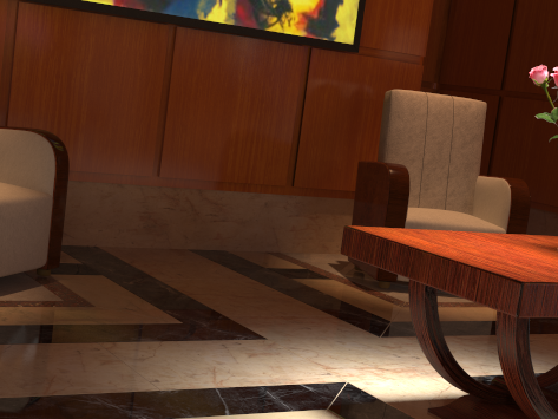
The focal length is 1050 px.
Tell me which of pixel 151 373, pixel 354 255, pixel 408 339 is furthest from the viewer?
pixel 408 339

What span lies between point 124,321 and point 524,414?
146 cm

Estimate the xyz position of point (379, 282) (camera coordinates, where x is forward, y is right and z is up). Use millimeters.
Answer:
(5042, 485, -354)

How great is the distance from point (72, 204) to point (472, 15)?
4584 millimetres

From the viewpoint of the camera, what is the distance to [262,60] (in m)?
5.45

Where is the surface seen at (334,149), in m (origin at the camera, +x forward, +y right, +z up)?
(5.78, 0.31, 0.33)

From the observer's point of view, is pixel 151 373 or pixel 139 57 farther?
pixel 139 57

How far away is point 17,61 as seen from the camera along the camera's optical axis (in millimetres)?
4795

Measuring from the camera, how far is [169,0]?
16.6ft

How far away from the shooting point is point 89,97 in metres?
5.00

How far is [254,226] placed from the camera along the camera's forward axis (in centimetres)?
563

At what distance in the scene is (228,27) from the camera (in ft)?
17.2

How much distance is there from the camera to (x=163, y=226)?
5.36m

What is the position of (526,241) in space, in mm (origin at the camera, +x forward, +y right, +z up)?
(3174, 753, -97)

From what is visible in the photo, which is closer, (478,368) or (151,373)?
(151,373)

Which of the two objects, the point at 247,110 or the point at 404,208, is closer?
the point at 404,208

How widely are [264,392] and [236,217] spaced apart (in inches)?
99.4

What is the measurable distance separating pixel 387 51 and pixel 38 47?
2.01m

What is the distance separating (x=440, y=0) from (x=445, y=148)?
362 centimetres

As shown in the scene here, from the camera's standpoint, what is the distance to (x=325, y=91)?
568 centimetres

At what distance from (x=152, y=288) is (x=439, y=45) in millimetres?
5133

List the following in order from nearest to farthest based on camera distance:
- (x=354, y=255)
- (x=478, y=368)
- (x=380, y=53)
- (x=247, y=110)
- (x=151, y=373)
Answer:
(x=354, y=255), (x=151, y=373), (x=478, y=368), (x=247, y=110), (x=380, y=53)

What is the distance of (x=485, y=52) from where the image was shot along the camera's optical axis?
839cm
